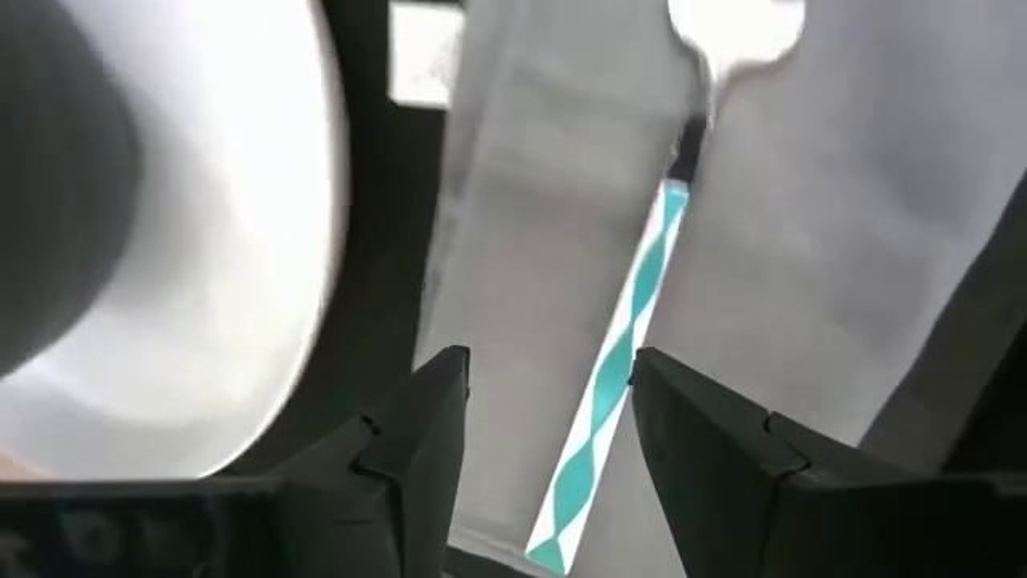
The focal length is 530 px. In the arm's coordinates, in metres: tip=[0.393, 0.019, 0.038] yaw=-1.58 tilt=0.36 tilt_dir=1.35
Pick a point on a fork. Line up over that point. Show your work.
Fork: at (633, 321)
Spot straight below the gripper: (601, 315)
Gap right in the image ≈ 0.009 m
Gap up in the image ≈ -0.002 m
Image right, in the arm's axes = (cos(yaw), sin(yaw)) = (cos(-1.58), sin(-1.58)) = (-0.009, -1.000)
Image up, in the arm's axes = (-sin(yaw), cos(yaw)) = (1.000, -0.009)
Move = gap right · image right + gap up · image up = 0.009 · (-0.009, -1.000) + (-0.002) · (1.000, -0.009) = (-0.002, -0.009) m
New position = tip + move = (0.393, 0.019) + (-0.002, -0.009) = (0.391, 0.010) m
Distance to move = √((-0.002)² + (-0.009)²) = 0.009 m
Already lined up (within 0.02 m)? 0.009 < 0.02, so yes
